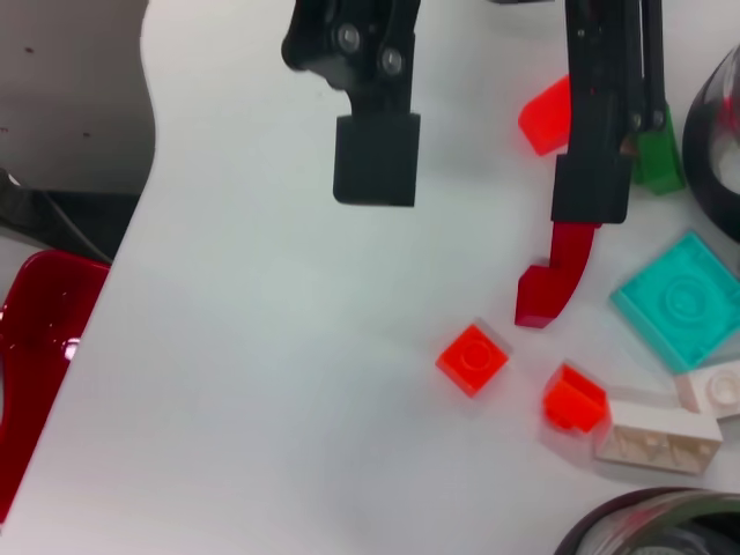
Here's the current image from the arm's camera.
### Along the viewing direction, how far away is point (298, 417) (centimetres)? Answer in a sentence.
Along the camera's viewing axis, point (298, 417) is 21.2 centimetres out.

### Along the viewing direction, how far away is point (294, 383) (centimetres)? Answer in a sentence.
Along the camera's viewing axis, point (294, 383) is 21.5 centimetres out.

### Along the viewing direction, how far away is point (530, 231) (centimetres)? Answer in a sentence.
Along the camera's viewing axis, point (530, 231) is 23.2 centimetres out.

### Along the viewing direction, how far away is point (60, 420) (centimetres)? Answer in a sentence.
Along the camera's viewing axis, point (60, 420) is 21.0 centimetres out.

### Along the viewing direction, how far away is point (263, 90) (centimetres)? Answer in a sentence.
Along the camera's viewing axis, point (263, 90) is 24.3 centimetres out.

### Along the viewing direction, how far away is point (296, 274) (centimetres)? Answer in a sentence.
Along the camera's viewing axis, point (296, 274) is 22.5 centimetres out.

